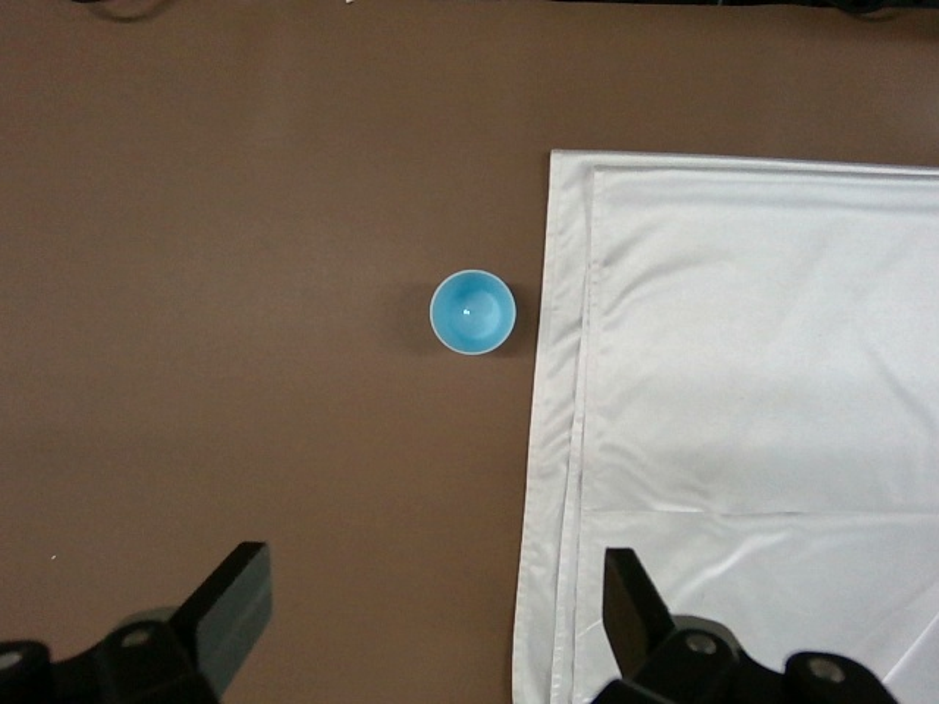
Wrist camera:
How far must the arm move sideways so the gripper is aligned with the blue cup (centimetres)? right by 1.0
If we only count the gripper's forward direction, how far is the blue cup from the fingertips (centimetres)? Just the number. 43.5
